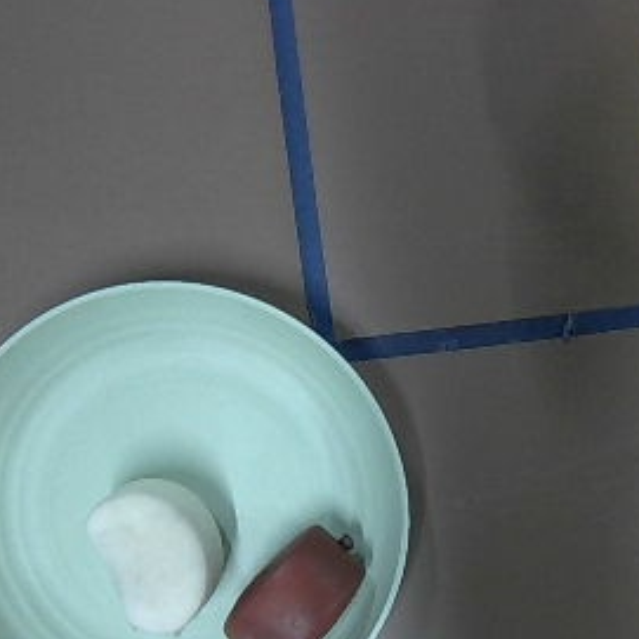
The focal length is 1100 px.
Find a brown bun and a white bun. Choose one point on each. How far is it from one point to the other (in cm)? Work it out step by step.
Brown bun: at (298, 602), depth ≈ 44.2 cm
White bun: at (159, 552), depth ≈ 43.7 cm
Offset in the image plane ≈ 5.8 cm
Depth offset = 44.2 − 43.7 = 0.5 cm
Distance = √(offset in the image plane² + depth offset²) = √(5.8² + 0.5²) = 5.8 cm
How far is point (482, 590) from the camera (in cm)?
49.3
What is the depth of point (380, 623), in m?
0.46
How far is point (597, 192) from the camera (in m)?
0.46
